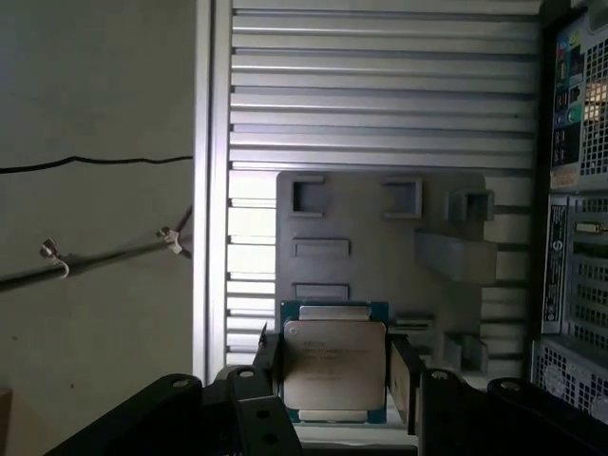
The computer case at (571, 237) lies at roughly 0.367 m from the camera.
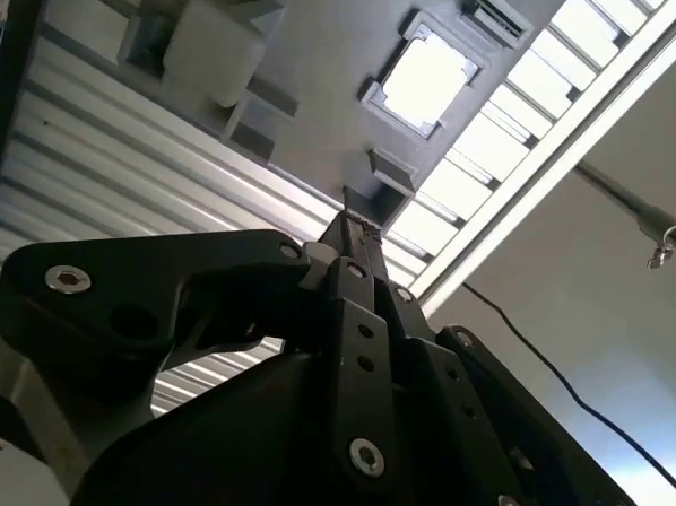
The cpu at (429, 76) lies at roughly 0.279 m from the camera.
